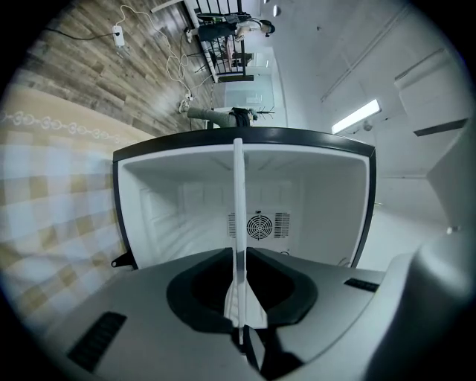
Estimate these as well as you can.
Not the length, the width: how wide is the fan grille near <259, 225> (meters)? Somewhere near 0.08 m.
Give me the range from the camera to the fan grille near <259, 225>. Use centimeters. Around 35 cm.
